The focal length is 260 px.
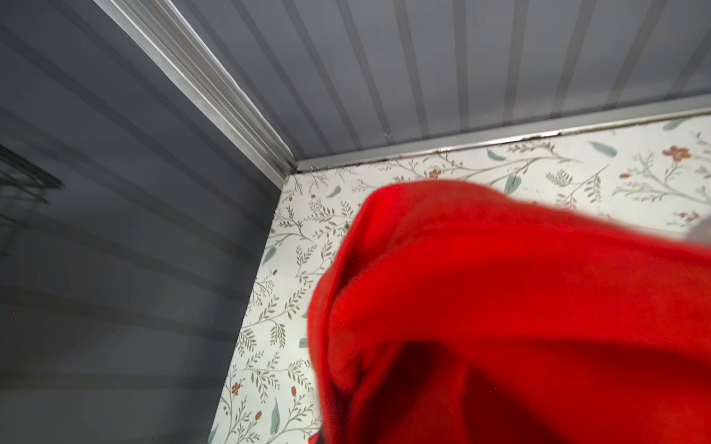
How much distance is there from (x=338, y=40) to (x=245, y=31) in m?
0.112

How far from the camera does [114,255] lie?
0.275 m

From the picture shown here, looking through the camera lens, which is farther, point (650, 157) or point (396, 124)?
point (396, 124)

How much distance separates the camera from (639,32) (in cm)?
26.0

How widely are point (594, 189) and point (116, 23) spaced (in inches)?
21.02

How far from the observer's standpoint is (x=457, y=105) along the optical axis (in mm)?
363

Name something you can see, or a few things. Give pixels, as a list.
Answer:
- red cloth (513,316)

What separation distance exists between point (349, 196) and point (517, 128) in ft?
0.816

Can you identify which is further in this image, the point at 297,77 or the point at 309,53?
the point at 297,77

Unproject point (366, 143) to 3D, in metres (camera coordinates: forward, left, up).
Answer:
(0.453, -0.020, 0.124)

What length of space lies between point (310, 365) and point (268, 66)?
1.181 ft

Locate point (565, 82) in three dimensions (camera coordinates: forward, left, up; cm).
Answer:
(31.2, -25.0, 15.6)

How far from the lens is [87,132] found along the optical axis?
260mm

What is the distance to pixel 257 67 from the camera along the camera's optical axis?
361mm

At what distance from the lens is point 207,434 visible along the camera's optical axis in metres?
0.360

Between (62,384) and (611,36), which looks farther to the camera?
(611,36)

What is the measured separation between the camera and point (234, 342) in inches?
16.15

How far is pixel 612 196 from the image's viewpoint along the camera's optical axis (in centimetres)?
26.8
